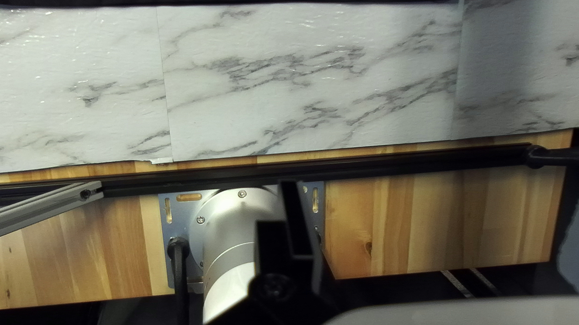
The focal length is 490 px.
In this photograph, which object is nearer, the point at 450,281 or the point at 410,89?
the point at 410,89

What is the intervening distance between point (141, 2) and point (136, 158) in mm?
158

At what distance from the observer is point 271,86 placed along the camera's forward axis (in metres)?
0.518

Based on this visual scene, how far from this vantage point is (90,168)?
51.1cm

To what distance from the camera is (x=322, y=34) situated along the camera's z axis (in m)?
0.512

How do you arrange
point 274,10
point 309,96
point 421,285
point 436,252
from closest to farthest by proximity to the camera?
point 274,10
point 309,96
point 436,252
point 421,285

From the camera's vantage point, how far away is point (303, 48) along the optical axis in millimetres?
513

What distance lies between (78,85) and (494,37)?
42.9 cm

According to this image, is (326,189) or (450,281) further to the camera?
(450,281)

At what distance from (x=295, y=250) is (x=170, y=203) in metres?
0.447

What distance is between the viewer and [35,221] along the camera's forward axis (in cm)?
44.7

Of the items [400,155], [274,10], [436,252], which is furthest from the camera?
[436,252]

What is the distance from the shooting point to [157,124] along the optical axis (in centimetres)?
50.8

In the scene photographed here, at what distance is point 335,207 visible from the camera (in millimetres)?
577

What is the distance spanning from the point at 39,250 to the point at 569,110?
2.015ft

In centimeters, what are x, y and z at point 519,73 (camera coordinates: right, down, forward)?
(24.2, -9.4, 56.2)

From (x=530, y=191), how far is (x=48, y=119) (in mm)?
547

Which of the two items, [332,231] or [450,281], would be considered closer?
[332,231]

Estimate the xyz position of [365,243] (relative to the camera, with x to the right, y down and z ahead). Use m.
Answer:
(0.090, 0.098, 0.598)

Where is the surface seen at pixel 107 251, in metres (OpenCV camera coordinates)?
(-0.211, 0.103, 0.548)

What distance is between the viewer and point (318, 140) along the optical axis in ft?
1.792

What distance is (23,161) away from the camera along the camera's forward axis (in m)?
0.493

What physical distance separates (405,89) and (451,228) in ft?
0.598
